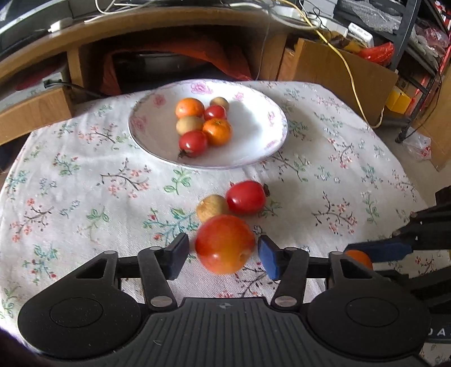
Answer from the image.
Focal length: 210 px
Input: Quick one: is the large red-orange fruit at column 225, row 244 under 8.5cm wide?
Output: Yes
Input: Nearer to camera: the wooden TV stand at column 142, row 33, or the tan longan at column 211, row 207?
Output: The tan longan
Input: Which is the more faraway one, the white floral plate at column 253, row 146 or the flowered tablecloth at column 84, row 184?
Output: The white floral plate
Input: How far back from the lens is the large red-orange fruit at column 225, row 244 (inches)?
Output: 4.9in
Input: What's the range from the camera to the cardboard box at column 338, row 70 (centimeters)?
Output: 37.3cm
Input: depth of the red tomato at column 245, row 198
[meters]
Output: 0.176m
